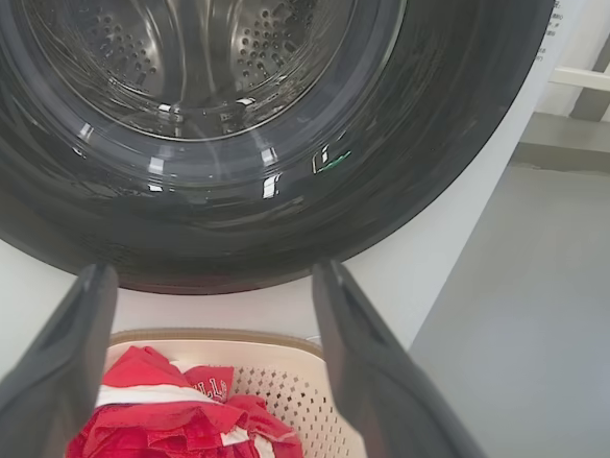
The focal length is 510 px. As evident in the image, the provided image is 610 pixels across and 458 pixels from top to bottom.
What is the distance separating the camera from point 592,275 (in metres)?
1.17

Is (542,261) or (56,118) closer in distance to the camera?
(56,118)

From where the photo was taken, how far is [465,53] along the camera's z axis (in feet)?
1.30

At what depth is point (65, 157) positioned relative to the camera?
38.6 centimetres

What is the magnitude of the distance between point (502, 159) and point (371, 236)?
148 mm

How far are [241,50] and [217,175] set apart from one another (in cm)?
11.3

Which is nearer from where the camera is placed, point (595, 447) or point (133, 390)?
point (133, 390)

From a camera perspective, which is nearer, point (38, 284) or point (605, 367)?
point (38, 284)

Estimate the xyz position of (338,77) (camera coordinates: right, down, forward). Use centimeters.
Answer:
(2.7, -12.6, 42.9)

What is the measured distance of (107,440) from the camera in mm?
438

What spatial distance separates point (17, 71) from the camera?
1.174ft

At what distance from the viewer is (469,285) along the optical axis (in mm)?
1033

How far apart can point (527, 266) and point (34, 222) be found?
1.02 m

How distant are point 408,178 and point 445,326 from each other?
0.53 metres

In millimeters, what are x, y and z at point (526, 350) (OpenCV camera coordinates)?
(367, 204, 913)

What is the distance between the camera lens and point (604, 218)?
1.42m

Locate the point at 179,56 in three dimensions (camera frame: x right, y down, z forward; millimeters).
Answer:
(-104, -145, 410)

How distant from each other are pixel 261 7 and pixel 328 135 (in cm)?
11.9

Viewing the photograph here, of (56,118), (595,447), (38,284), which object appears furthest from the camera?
(595,447)

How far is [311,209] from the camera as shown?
1.487ft

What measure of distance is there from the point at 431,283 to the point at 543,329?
0.49 metres

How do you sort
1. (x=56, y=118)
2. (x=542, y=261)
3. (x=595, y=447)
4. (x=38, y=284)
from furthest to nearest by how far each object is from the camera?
(x=542, y=261), (x=595, y=447), (x=38, y=284), (x=56, y=118)

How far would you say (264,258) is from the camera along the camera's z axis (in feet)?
1.52
